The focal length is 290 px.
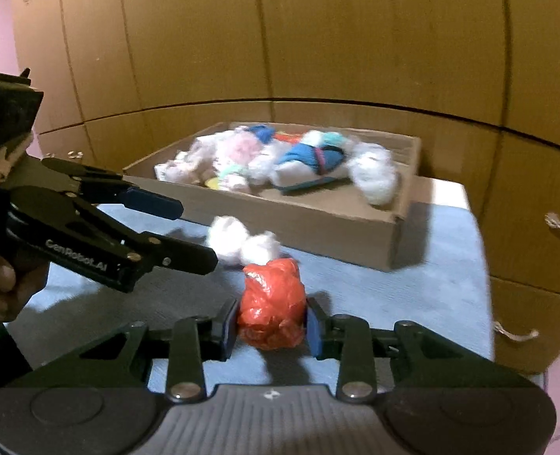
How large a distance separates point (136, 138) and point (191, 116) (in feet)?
0.655

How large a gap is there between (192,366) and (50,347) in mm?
199

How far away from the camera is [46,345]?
167mm

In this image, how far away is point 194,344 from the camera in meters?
0.076

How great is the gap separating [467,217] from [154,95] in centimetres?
55.9

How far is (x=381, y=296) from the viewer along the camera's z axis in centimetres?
18.3

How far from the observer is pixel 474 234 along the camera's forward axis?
0.227 m

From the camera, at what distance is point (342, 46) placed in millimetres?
310

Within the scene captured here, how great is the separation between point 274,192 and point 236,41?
0.252 meters

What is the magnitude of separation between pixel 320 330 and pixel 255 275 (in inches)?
1.83

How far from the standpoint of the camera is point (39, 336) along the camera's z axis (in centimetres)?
17.4

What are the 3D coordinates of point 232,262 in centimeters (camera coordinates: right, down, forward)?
(-3.5, 2.6, 21.6)

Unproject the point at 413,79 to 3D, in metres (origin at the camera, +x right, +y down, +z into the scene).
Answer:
(0.161, -0.178, 0.292)

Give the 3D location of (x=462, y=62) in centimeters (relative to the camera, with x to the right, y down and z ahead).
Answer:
(21.0, -19.1, 24.7)

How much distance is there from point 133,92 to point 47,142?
0.766m

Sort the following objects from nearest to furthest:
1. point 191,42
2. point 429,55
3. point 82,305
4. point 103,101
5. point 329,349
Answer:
point 329,349, point 82,305, point 429,55, point 191,42, point 103,101

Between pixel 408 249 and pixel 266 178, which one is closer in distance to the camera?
pixel 408 249

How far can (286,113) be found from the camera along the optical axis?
404 millimetres

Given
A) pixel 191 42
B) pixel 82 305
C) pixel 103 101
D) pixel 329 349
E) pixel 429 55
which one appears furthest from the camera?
pixel 103 101

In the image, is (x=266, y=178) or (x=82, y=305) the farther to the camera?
(x=266, y=178)

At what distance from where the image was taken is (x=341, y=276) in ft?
0.667

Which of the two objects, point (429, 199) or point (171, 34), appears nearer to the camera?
point (429, 199)

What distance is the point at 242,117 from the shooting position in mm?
444
